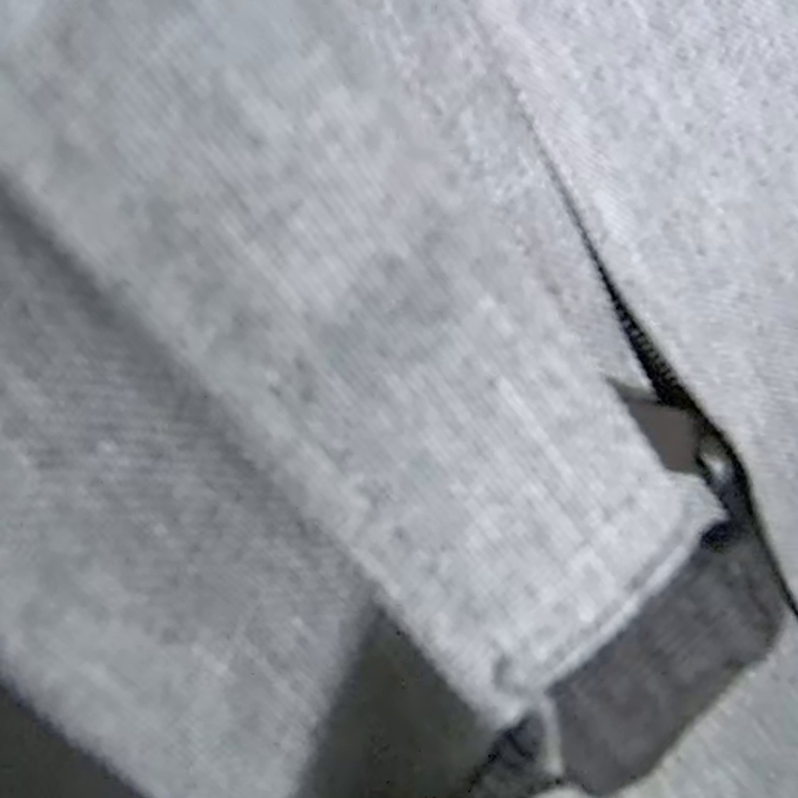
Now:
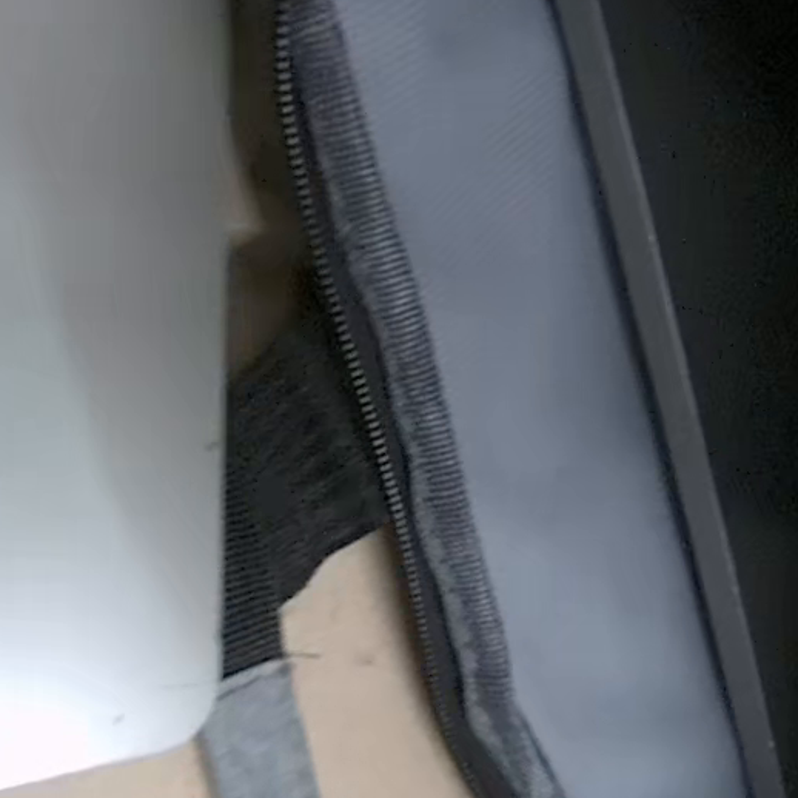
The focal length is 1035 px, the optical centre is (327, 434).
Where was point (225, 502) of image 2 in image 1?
out of view
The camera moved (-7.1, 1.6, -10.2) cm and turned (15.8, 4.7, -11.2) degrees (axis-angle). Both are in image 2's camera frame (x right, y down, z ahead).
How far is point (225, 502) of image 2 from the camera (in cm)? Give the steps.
Match in image 1: out of view, so can't triangulate
Depth ≈ 17.2 cm
